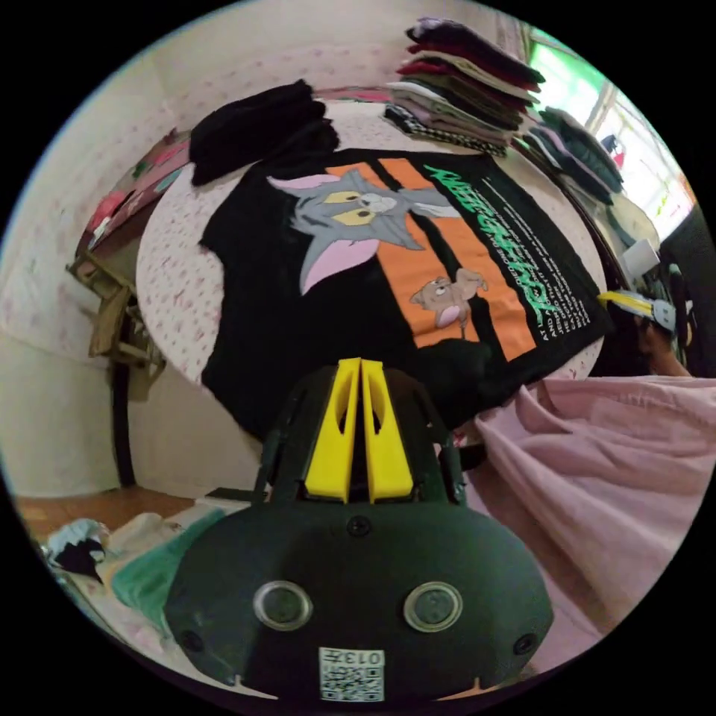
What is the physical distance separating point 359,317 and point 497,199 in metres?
0.408

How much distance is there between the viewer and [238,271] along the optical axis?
0.236 metres

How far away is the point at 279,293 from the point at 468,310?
0.227 meters

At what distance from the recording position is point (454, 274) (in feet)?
0.793

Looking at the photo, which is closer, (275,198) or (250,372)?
(250,372)

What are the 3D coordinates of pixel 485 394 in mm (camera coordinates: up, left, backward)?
(-34, -137, -208)

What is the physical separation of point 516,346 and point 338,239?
272 millimetres

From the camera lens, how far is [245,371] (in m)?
0.208

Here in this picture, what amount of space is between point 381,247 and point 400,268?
0.133 feet

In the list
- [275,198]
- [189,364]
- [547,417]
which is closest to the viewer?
[547,417]

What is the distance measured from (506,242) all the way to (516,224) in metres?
0.081

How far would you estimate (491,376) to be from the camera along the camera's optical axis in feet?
0.708

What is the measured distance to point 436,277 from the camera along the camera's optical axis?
239mm

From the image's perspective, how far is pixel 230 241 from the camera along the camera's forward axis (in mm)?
248

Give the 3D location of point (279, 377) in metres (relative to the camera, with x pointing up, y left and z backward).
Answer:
(-0.014, 0.085, -0.208)

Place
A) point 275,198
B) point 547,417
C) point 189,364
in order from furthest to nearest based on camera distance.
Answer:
point 275,198
point 189,364
point 547,417

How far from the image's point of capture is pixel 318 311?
0.223 metres

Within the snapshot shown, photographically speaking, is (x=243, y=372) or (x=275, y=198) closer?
(x=243, y=372)

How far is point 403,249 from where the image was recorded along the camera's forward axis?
0.247 metres

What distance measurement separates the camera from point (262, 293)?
22.8 centimetres

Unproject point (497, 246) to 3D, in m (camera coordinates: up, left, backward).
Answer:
(0.185, -0.215, -0.261)

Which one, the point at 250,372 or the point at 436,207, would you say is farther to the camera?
the point at 436,207

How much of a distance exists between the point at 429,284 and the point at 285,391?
207 millimetres
